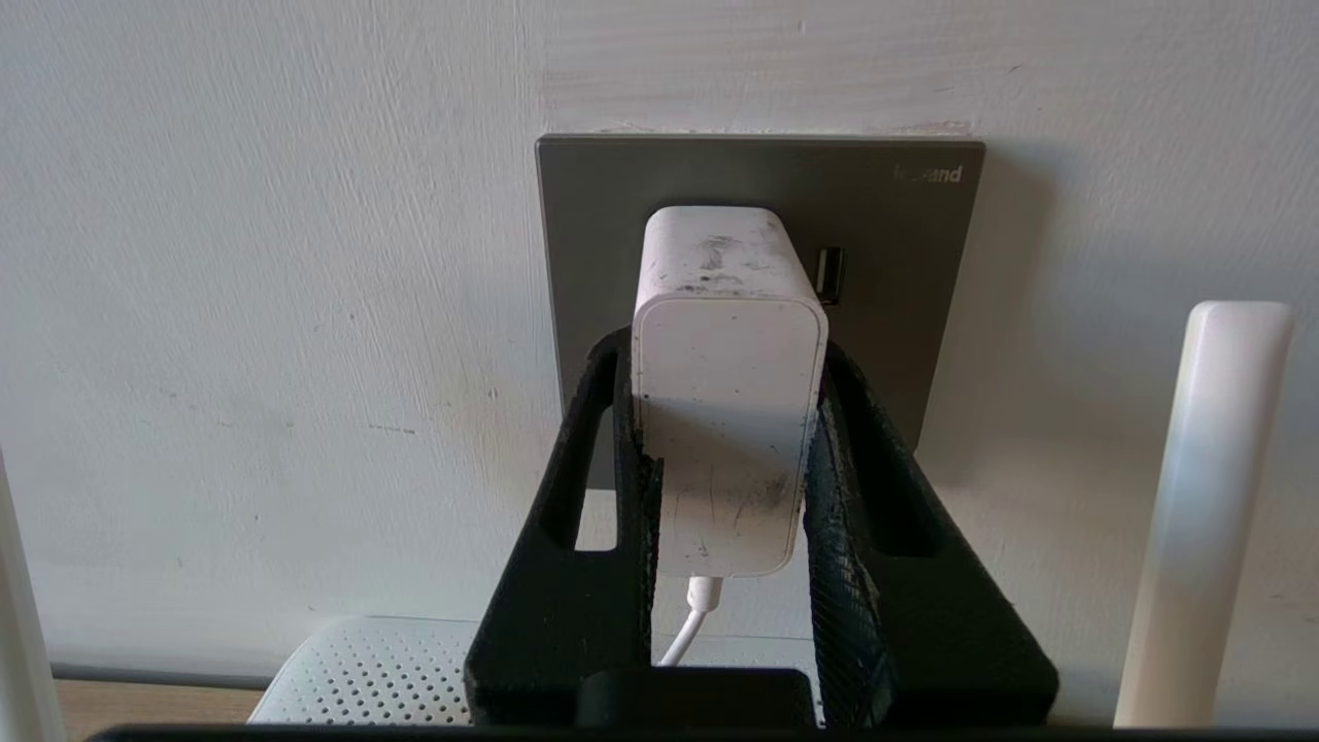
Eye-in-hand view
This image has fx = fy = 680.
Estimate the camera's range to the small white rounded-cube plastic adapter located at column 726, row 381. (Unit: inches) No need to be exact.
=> 4 inches
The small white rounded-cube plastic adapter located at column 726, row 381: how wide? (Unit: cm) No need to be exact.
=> 3 centimetres
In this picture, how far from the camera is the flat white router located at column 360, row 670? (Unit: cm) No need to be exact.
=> 20 centimetres
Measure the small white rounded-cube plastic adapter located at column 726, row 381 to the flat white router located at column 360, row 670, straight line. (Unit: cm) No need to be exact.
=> 17 centimetres
